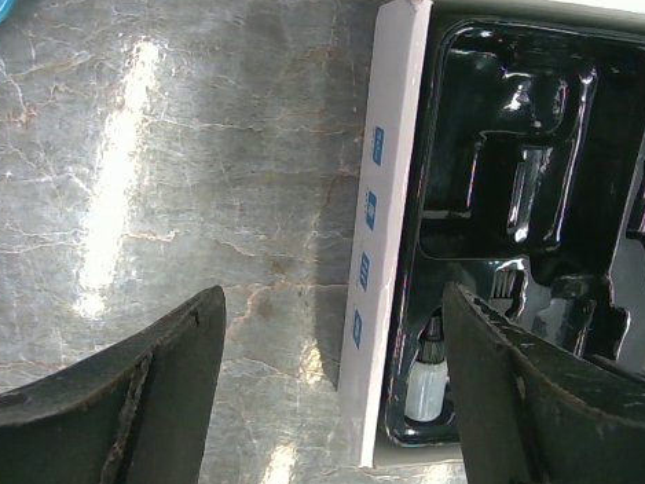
### What distance is the spot at (589, 205) from the camera at, in millimeters?
approximately 261 millimetres

### What's the depth to the spot at (369, 162), in millimeters?
approximately 246 millimetres

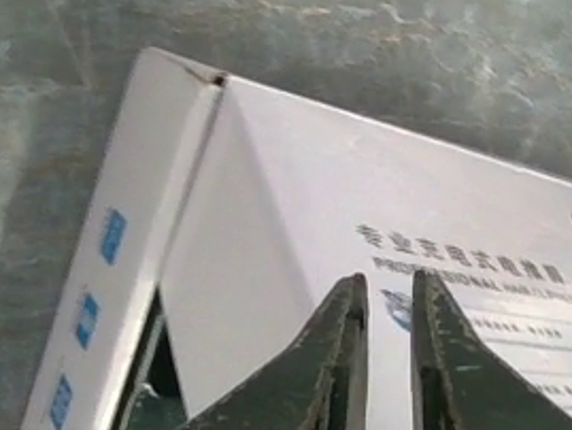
### What distance is the spot at (232, 184) from the camera at, in millimeters?
approximately 226 millimetres

### What's the depth to the spot at (266, 73), in millimeters?
approximately 316 millimetres

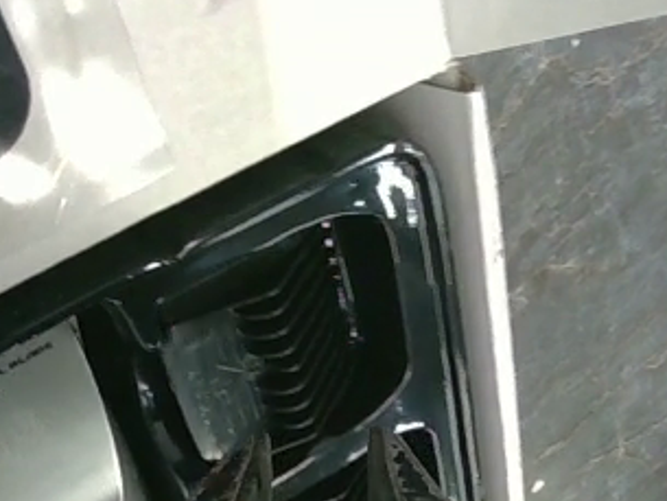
### What distance is the spot at (110, 329) from the camera at, in millimeters?
approximately 152 millimetres

### What's the depth to the spot at (167, 305), in millimeters?
approximately 150 millimetres

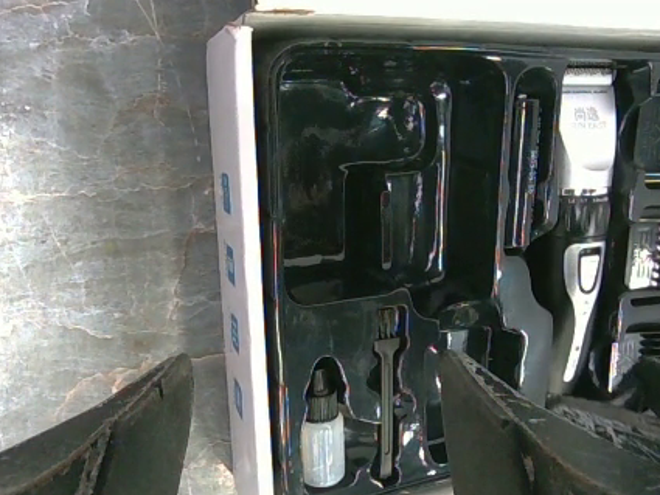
### What distance is the spot at (284, 374) from the camera at, in millimeters?
approximately 239 millimetres

### What's the depth to the spot at (545, 385), in millimeters?
approximately 301 millimetres

